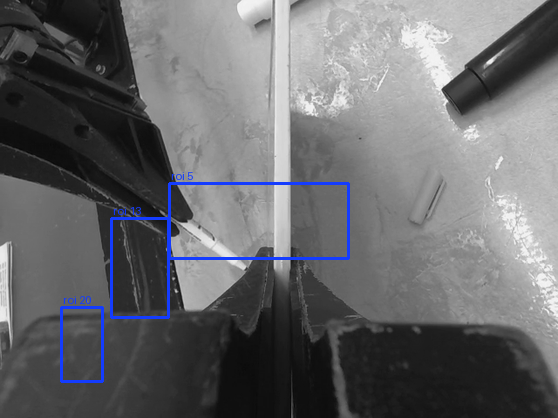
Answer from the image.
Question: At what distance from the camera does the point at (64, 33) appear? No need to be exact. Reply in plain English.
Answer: The z-distance from the camera to the point at (64, 33) is 49 centimeters.

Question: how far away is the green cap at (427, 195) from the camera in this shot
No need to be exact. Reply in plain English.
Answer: From the viewpoint of this photo, the green cap at (427, 195) is 25 centimeters away.

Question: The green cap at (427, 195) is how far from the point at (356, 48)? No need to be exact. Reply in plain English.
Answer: The estimated distance from the green cap at (427, 195) to the point at (356, 48) is 15 centimeters.

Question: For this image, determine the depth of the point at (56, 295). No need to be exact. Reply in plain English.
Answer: The photo places the point at (56, 295) at a depth of 49 centimeters.

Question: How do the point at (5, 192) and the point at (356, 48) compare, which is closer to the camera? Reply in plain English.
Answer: Of the point at (5, 192) and the point at (356, 48), the camera is closer to the point at (356, 48).

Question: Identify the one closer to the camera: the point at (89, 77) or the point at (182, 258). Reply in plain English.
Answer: Between the point at (89, 77) and the point at (182, 258), the one closer to the camera is the point at (89, 77).

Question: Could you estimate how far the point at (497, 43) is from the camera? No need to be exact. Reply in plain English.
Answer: From where the picture was taken, the point at (497, 43) is about 22 centimeters away.

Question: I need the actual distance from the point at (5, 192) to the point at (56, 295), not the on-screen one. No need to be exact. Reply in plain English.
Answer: The point at (56, 295) lies at a distance from the point at (5, 192) of about 25 centimeters.

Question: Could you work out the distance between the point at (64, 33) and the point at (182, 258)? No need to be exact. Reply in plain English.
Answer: The vector from the point at (64, 33) to the point at (182, 258) has a length of 39 centimeters.

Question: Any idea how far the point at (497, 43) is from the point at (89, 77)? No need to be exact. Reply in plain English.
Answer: The real-world distance between the point at (497, 43) and the point at (89, 77) is approximately 26 centimeters.

